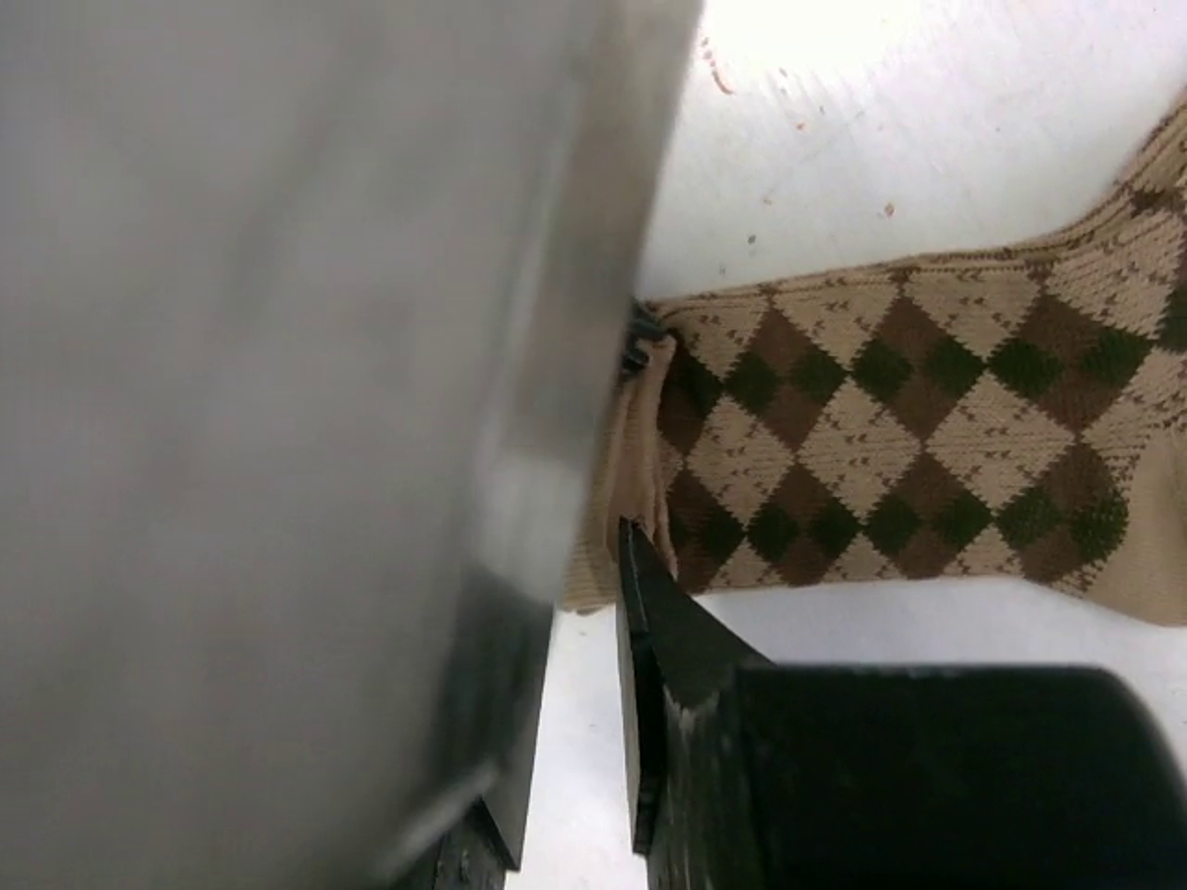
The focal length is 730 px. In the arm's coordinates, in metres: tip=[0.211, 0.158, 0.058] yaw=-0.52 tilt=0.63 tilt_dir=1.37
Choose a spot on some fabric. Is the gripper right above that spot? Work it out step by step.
Fabric: pixel (950, 412)
Spot straight below the gripper: (598, 508)
Offset right in the picture ≈ 0.075 m
Offset up in the picture ≈ 0.020 m
Picture right, in the arm's axes = (cos(yaw), sin(yaw)) = (cos(-0.52), sin(-0.52)) = (0.868, -0.497)
Picture up, in the arm's axes = (-sin(yaw), cos(yaw)) = (0.497, 0.868)
Move = offset right × picture right + offset up × picture up = 0.075 × (0.868, -0.497) + 0.020 × (0.497, 0.868) = (0.075, -0.020) m
Target = tip + move = (0.211, 0.158) + (0.075, -0.020) = (0.286, 0.138) m
Length of the move = √(0.075² + (-0.020)²) = 0.078 m
Lined up (within 0.02 m)? 0.078 ≥ 0.02, so no
